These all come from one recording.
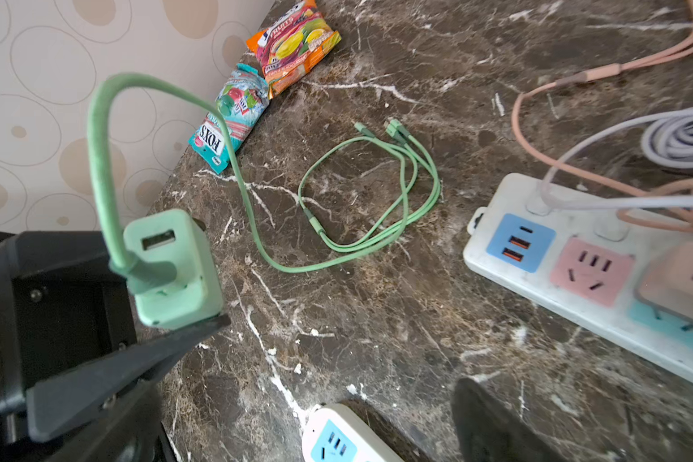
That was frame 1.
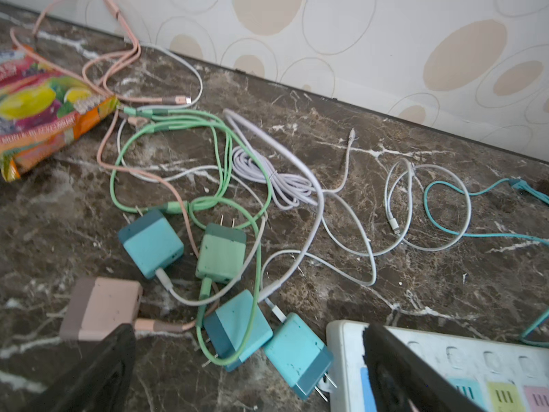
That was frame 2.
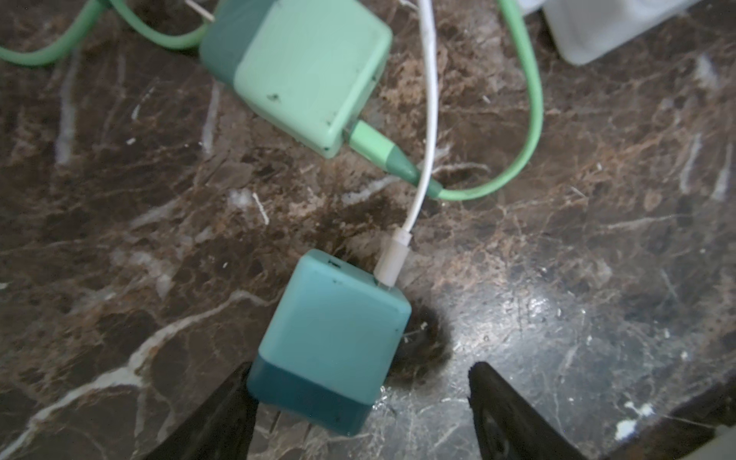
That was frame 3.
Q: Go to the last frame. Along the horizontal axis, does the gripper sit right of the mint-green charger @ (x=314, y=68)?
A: Yes.
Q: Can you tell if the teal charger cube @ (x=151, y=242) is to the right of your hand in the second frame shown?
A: No.
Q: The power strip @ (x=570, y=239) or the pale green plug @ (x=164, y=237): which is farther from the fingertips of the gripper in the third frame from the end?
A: The power strip.
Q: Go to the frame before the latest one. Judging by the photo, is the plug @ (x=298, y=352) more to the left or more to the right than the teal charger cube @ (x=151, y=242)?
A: Right.
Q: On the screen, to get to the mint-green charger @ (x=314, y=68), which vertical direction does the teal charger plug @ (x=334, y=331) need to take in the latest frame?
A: Up.
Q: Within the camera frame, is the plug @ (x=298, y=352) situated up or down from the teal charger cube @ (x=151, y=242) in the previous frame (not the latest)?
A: Down.
